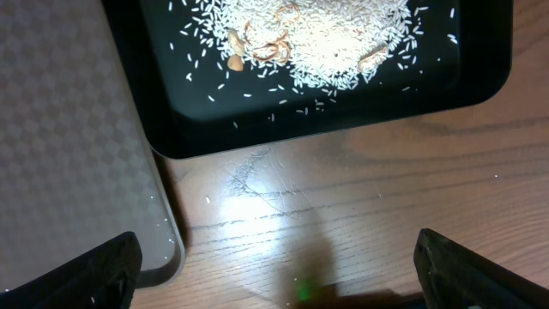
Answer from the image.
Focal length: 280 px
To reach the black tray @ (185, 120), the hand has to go left.
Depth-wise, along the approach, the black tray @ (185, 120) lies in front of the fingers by 17.1 cm.
